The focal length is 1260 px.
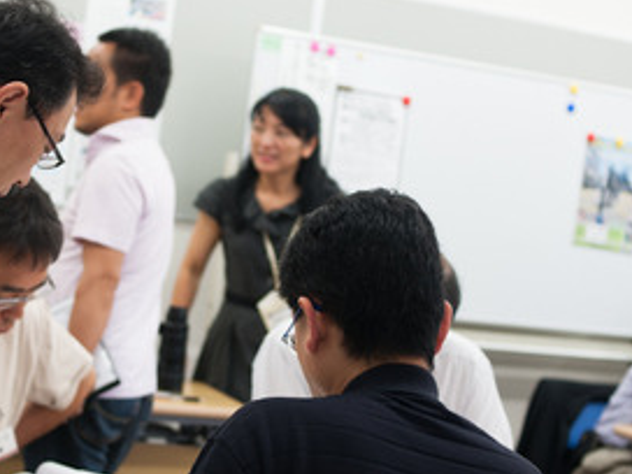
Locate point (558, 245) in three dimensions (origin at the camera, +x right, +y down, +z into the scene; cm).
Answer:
(102, 3, 542)

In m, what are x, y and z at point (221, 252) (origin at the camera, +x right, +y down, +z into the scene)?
(-0.35, 0.06, 4.70)

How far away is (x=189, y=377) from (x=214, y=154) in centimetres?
85

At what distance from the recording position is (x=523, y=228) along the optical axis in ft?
17.6

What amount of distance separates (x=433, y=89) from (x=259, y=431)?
150 inches

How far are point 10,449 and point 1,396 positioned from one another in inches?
6.4

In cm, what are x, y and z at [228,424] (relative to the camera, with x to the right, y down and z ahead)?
(-10, 21, 140)

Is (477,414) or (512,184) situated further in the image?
(512,184)

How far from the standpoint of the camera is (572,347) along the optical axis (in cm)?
550

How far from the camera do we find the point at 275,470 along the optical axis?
1.37 m

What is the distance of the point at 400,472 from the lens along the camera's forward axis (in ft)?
4.61

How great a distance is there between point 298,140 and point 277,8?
83 centimetres

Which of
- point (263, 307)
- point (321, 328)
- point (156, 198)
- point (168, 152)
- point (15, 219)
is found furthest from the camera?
point (168, 152)

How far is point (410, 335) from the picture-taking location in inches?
59.7

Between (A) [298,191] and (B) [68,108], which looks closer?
(B) [68,108]

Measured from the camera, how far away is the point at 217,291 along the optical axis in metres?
4.73

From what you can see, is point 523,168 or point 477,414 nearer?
point 477,414

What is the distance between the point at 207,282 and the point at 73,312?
1.58 metres

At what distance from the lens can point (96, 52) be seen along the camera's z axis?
11.2 ft

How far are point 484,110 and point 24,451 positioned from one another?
2.86 m

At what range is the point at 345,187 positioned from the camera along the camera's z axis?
4.91 meters

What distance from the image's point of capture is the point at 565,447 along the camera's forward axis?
4.89 m

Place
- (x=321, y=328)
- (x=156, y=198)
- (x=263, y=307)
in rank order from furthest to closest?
1. (x=263, y=307)
2. (x=156, y=198)
3. (x=321, y=328)
